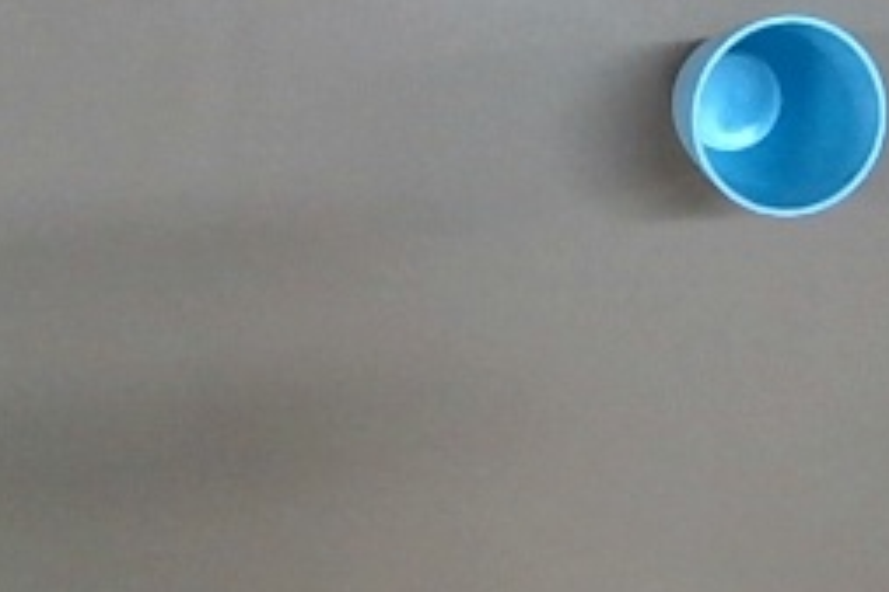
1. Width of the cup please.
Approx. 3.5 inches
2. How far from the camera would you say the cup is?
Approx. 24.4 inches
